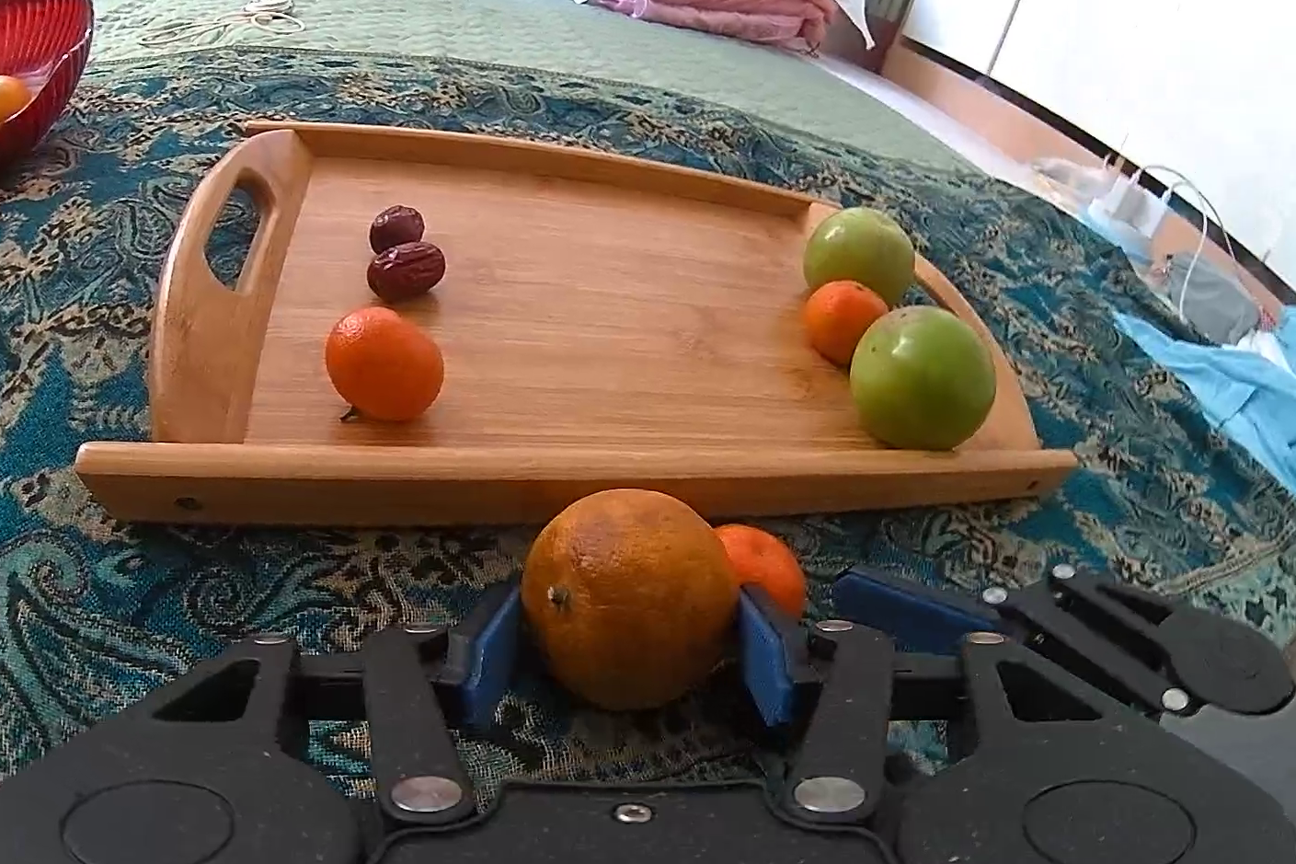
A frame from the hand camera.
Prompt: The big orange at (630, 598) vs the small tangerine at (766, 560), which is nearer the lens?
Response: The big orange.

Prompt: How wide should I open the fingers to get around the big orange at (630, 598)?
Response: 4.6 cm.

